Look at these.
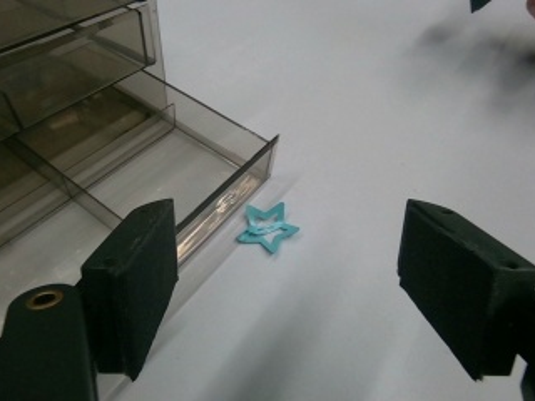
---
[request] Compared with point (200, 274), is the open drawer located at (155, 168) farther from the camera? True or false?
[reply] True.
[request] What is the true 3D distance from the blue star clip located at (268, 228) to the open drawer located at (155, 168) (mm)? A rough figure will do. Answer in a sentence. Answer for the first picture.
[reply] That's roughly 70 mm.
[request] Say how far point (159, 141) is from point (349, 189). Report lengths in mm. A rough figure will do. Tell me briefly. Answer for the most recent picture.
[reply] About 109 mm.
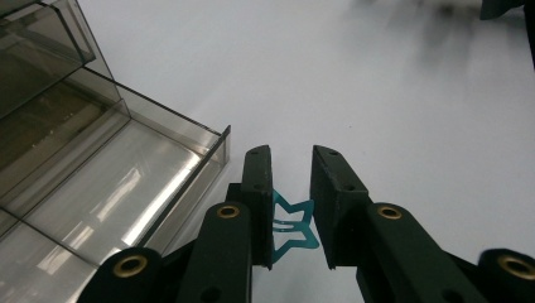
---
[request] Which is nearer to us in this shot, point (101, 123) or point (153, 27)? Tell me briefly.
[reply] Should be point (101, 123).
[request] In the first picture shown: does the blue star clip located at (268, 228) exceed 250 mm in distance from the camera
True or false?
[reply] False.
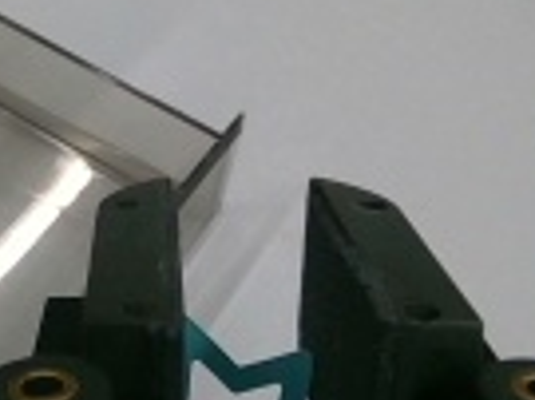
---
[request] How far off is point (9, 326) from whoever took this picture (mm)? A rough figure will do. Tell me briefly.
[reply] Roughly 159 mm from the viewpoint.
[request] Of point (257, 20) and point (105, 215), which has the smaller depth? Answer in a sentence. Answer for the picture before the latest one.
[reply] Point (105, 215) is closer.
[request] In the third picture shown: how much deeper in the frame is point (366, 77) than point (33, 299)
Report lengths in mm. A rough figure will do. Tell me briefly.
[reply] By about 57 mm.
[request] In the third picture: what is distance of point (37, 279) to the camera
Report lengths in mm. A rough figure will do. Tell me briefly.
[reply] Approximately 167 mm.
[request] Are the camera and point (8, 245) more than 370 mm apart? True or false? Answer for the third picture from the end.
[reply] False.
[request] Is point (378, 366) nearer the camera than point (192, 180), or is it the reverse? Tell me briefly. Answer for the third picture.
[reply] Looks like point (378, 366).
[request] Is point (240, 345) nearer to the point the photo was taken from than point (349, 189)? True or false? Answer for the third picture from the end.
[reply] True.
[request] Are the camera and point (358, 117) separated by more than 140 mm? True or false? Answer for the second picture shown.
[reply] True.
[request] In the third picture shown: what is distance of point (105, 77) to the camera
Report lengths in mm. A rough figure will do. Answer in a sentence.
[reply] I'd estimate 164 mm.
